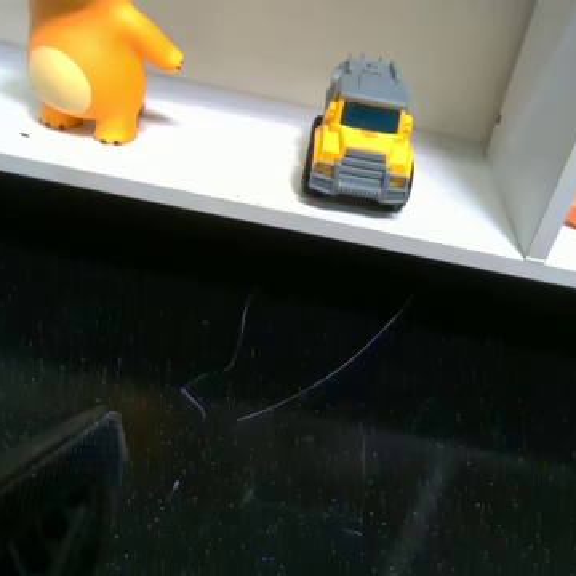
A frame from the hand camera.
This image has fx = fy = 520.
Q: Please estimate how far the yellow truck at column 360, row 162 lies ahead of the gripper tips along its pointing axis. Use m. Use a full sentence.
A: The yellow truck at column 360, row 162 lies ahead of the gripper tips, along the gripper axis, by 0.216 m.
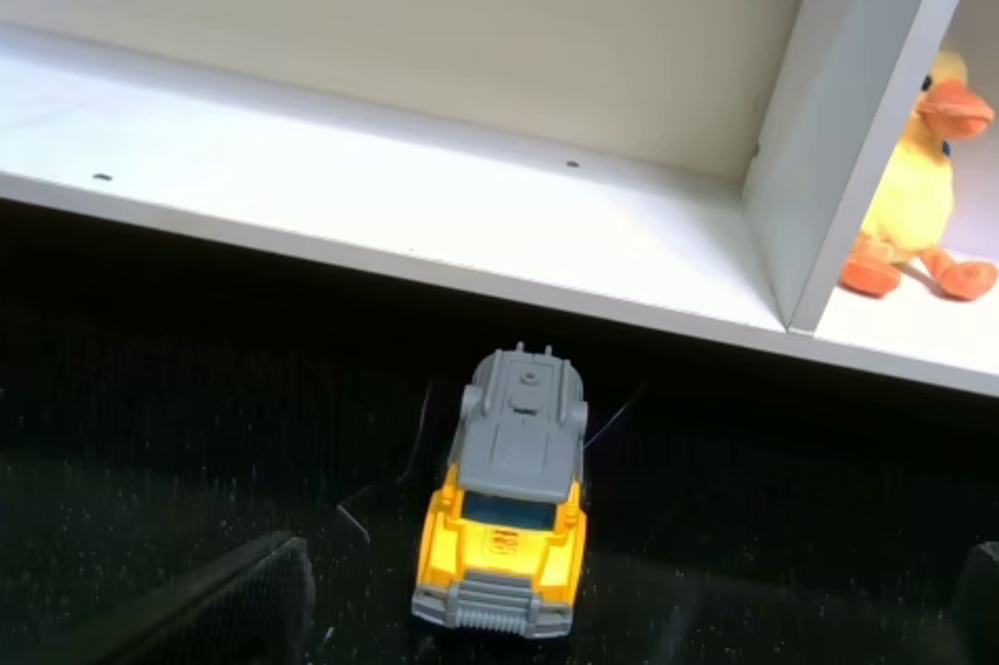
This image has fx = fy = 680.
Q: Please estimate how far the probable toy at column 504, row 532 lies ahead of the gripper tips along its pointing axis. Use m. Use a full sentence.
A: The probable toy at column 504, row 532 lies ahead of the gripper tips, along the gripper axis, by 0.114 m.
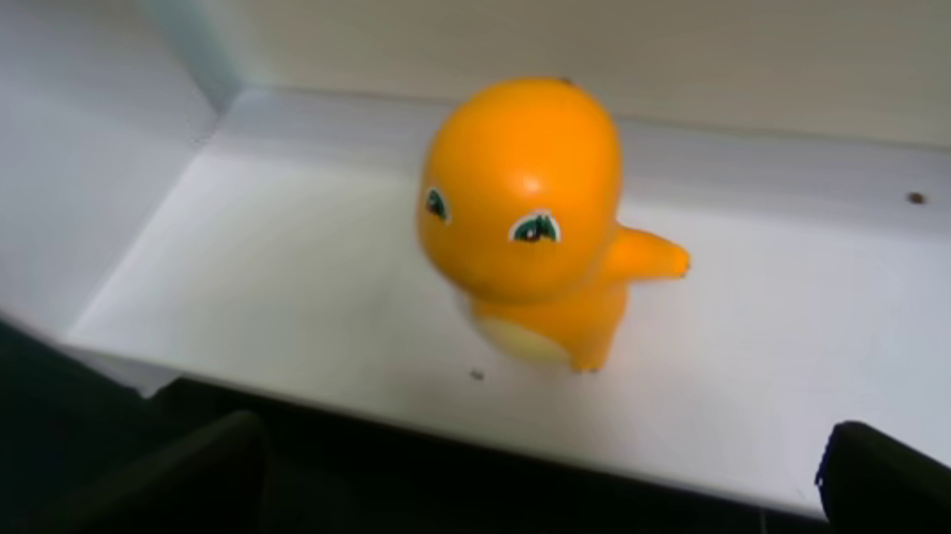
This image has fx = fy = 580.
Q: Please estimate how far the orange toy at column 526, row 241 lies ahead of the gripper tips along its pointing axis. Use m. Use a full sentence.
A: The orange toy at column 526, row 241 lies ahead of the gripper tips, along the gripper axis, by 0.074 m.
